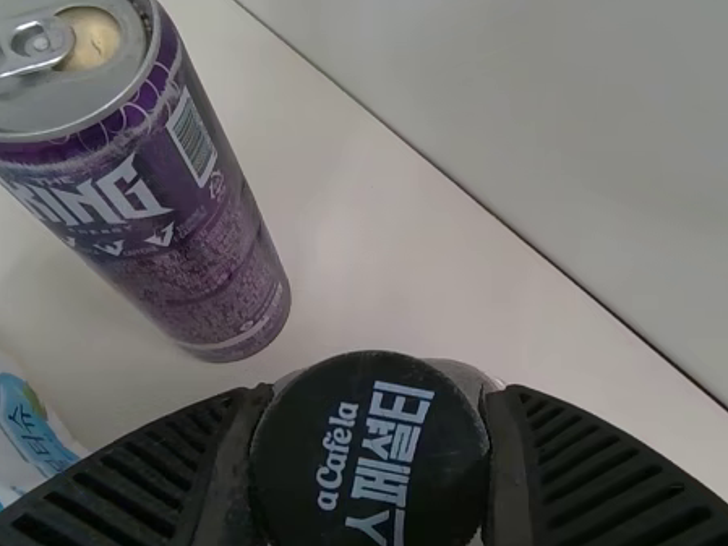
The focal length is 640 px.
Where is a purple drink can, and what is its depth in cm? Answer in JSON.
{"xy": [62, 81], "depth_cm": 13.2}
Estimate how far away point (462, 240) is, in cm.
29.2
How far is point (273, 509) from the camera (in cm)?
9.6
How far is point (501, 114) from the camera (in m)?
0.251
